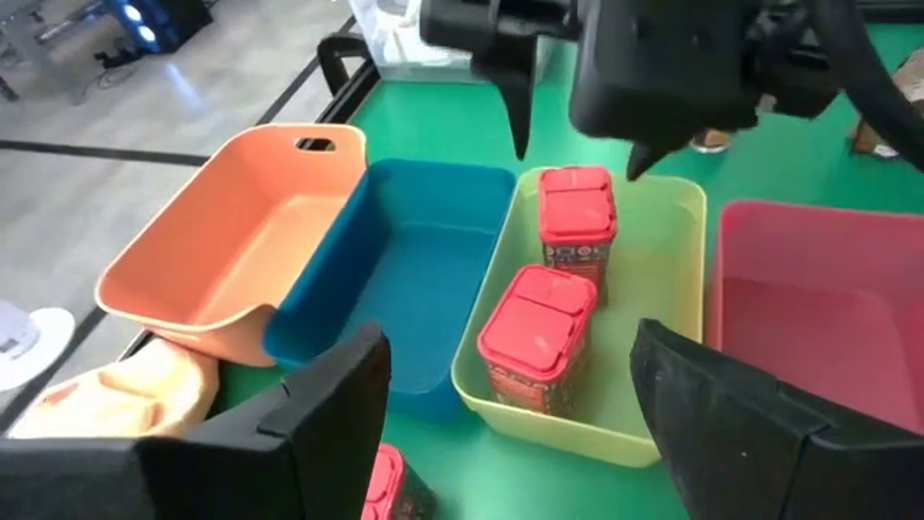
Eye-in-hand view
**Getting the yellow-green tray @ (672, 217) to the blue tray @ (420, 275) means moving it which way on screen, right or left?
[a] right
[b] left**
b

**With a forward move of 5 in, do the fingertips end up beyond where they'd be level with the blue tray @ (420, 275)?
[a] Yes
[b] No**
b

